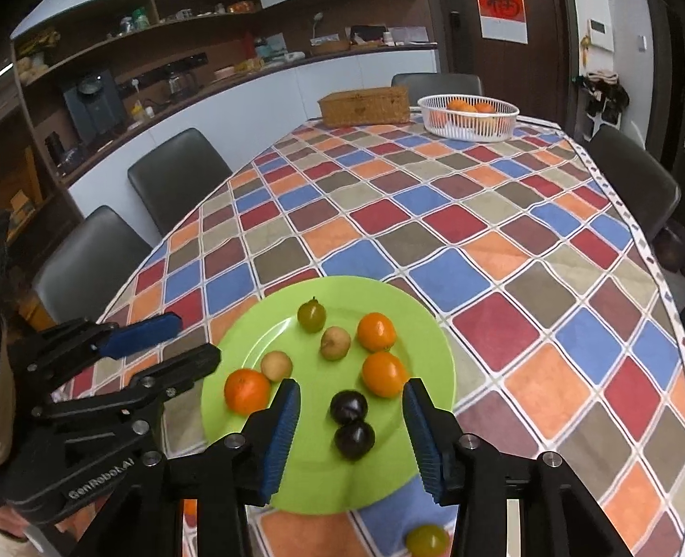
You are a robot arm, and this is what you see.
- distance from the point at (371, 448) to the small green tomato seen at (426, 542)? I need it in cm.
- Estimated: 8cm.
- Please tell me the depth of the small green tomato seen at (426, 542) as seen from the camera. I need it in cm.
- Approximately 12cm.
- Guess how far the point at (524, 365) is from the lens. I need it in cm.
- I'd say 21cm.
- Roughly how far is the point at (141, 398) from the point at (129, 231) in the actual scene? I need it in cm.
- The distance is about 86cm.
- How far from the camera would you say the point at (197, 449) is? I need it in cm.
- Looks like 21cm.
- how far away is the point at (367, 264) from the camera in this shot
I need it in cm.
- 33cm, roughly.
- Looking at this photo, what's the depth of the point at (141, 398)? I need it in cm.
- 9cm.
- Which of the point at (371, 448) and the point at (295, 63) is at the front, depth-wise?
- The point at (371, 448), it seems.
